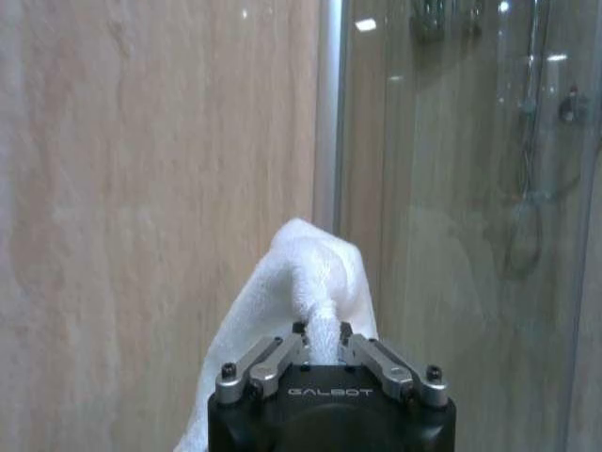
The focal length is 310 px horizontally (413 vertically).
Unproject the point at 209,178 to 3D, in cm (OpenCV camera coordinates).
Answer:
(-10.7, -4.2, 34.4)

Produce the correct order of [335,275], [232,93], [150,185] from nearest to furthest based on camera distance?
[335,275]
[150,185]
[232,93]

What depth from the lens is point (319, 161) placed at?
539mm

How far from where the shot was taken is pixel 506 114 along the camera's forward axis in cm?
42.9

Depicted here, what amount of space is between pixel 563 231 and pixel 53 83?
554mm

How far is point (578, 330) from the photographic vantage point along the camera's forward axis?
1.299ft

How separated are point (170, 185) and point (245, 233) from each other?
0.117m

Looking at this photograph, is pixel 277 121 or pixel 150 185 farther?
pixel 277 121

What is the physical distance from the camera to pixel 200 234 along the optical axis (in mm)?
339

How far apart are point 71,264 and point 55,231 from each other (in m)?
0.022

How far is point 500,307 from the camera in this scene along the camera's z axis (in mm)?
437

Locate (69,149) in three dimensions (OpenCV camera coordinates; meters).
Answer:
(-0.178, -0.045, 0.232)

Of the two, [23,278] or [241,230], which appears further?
[241,230]

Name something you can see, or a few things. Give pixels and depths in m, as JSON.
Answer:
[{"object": "towel", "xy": [306, 293], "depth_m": 0.184}]

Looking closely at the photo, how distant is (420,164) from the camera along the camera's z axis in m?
0.486

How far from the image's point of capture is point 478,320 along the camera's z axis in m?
0.452

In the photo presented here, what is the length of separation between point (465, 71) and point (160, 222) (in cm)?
43.9

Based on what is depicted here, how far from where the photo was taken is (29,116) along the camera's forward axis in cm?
21.2
